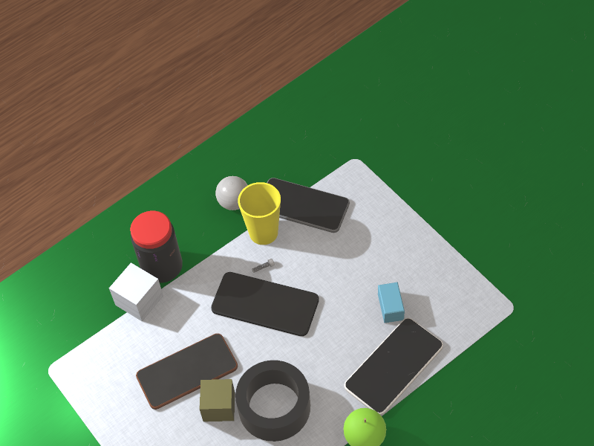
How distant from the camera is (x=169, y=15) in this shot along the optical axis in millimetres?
3225

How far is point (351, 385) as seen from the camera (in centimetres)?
159.0

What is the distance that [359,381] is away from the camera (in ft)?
5.227

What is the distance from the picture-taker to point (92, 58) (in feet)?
10.316

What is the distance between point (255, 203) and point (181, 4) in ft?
5.499

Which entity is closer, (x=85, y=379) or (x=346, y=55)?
(x=85, y=379)

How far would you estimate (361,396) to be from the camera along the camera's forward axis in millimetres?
1580

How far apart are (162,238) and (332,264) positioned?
0.282 m

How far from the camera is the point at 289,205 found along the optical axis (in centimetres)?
177.4

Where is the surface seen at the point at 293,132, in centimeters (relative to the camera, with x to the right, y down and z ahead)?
(-0.6, -15.9, 187.0)

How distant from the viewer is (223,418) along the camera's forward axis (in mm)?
1570

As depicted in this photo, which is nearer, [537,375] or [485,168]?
[537,375]

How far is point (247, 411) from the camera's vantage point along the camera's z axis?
5.028 feet

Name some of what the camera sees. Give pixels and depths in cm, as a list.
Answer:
- phone (265, 303): 167.4 cm
- cup (260, 205): 173.3 cm

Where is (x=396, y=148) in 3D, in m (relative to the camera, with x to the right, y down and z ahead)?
(0.173, -0.129, 1.841)

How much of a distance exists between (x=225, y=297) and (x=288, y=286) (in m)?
0.102

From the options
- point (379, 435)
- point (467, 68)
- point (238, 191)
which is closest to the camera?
point (379, 435)

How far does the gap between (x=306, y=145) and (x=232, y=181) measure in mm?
174
